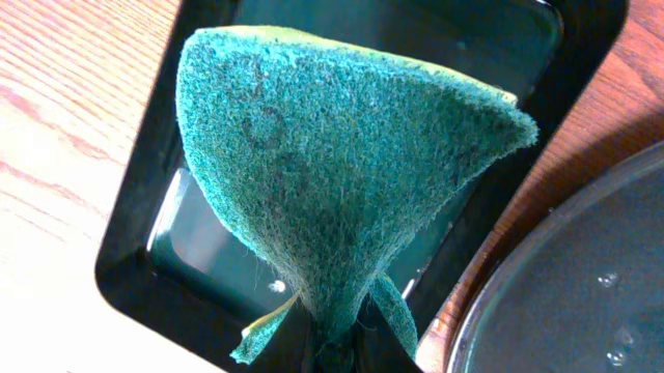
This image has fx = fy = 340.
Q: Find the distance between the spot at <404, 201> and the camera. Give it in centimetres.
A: 6.9 centimetres.
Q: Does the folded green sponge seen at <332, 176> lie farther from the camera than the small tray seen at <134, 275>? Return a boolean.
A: False
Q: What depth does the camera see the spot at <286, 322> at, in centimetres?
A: 7.1 centimetres.
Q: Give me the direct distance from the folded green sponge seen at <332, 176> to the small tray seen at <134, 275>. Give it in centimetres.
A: 21.4 centimetres.
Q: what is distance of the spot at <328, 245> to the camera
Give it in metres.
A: 0.071 metres.
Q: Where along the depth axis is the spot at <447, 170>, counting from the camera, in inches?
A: 2.7 inches.
